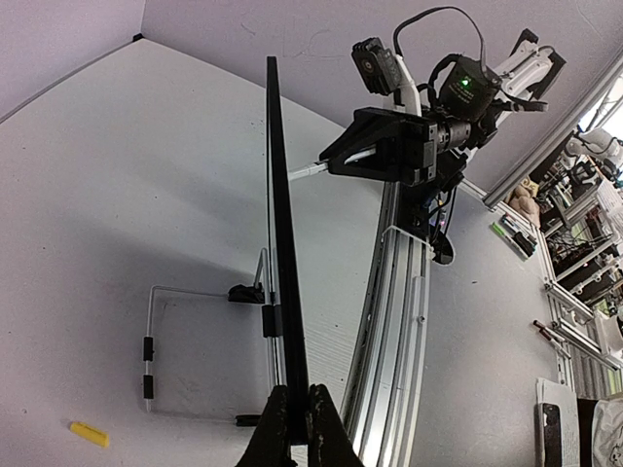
The surface at (159, 324) is how far from the camera (centimetres)? Digits only. 35.2
Tell me the distance from the camera to the surface at (123, 315). (in centimetres) Digits only. 34.0
Along the viewing direction, how far away is the surface at (227, 318) (centimetres)? Digits only. 39.0
What's the distance between the surface at (541, 373) and the surface at (227, 318) (centimetres)? Digits only. 63.8
The surface at (514, 200) — depth (centimetres)? Digits only. 134.8
